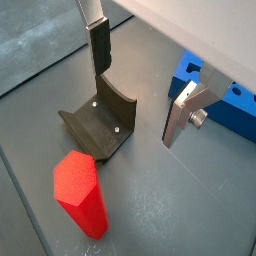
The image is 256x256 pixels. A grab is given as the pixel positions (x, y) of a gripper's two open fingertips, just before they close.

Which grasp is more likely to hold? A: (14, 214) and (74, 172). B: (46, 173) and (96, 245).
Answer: B

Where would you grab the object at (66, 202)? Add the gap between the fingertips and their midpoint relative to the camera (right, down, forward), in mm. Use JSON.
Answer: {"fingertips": [[53, 217], [106, 169]], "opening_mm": 63, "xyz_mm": [-46, 50, 163]}

